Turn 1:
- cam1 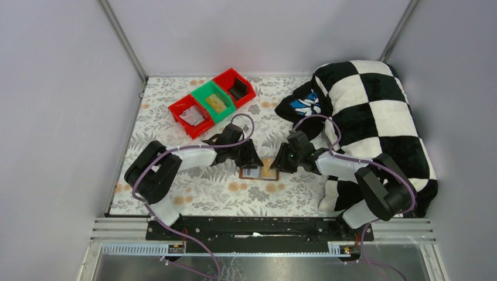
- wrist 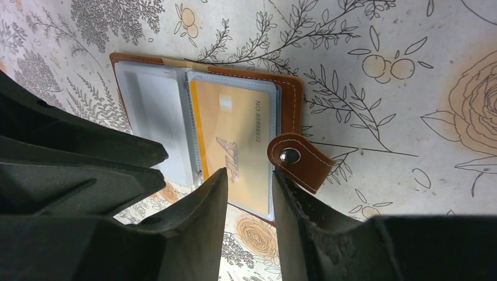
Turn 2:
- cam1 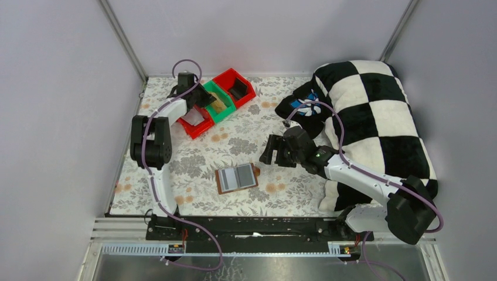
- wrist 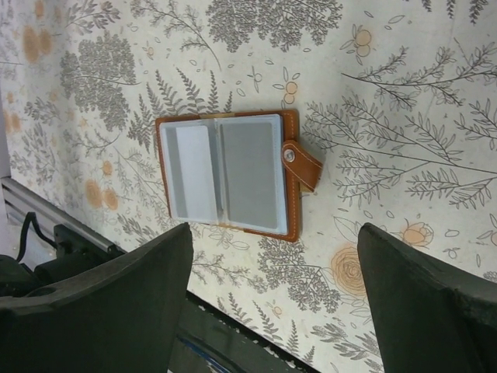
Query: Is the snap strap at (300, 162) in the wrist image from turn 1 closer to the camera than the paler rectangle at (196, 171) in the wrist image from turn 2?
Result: Yep.
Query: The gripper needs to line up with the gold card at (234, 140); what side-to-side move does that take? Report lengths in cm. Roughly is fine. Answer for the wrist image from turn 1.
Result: left by 1
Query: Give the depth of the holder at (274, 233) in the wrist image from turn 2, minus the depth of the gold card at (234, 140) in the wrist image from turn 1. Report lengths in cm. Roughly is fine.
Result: 12
